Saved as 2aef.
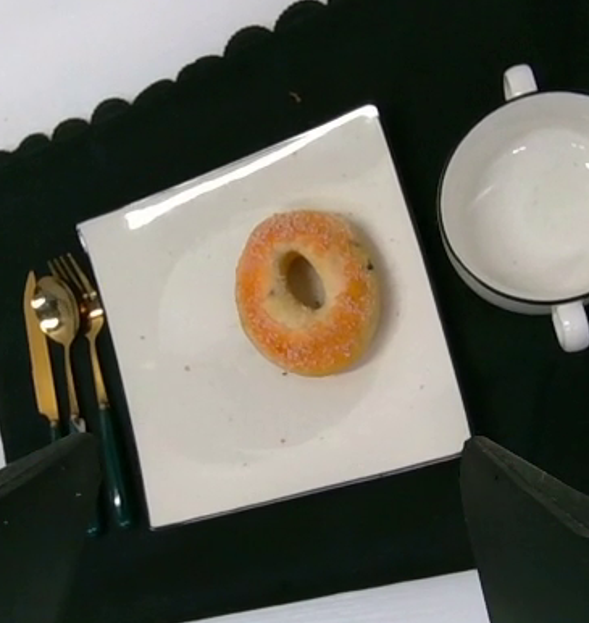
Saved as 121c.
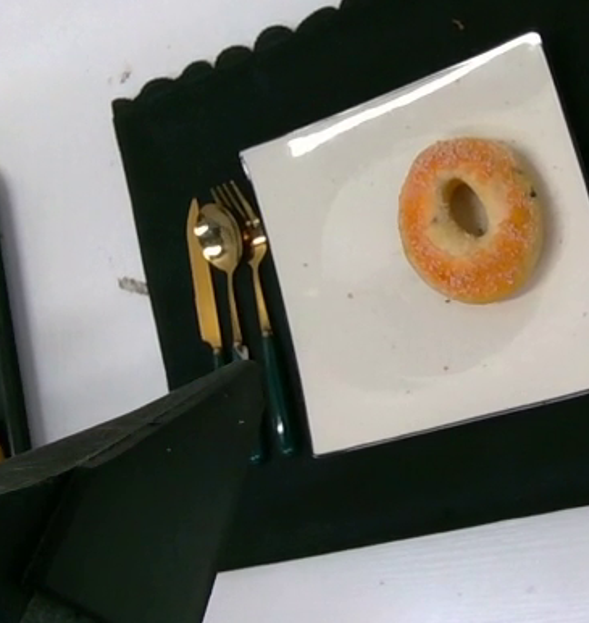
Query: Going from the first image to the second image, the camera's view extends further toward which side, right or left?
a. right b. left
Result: b
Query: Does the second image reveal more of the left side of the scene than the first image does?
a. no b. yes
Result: b
